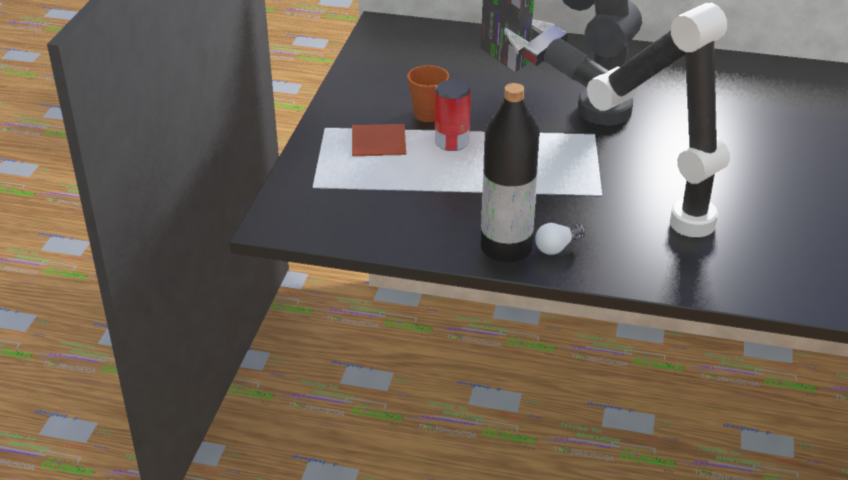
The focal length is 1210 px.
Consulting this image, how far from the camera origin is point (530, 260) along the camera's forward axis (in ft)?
6.685

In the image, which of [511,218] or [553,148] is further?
[553,148]

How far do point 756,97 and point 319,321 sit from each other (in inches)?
50.04

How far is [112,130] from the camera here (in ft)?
6.976

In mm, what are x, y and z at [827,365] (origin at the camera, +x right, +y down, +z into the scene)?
(1002, 312, 3010)

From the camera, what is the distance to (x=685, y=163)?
6.629 ft

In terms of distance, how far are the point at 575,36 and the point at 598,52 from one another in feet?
1.249

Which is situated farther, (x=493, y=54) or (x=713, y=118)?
(x=493, y=54)

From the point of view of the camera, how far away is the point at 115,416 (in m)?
2.875

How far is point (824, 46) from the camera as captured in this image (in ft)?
8.378

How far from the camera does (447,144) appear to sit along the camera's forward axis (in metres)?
2.283

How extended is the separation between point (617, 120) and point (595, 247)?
1.288 ft

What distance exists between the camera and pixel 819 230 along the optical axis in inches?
82.77

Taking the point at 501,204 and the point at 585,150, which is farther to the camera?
the point at 585,150

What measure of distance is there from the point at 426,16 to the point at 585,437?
1.035 m

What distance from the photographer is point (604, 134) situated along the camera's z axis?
2.344 metres

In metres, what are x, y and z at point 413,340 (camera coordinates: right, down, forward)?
(-0.027, 0.256, 3.084)
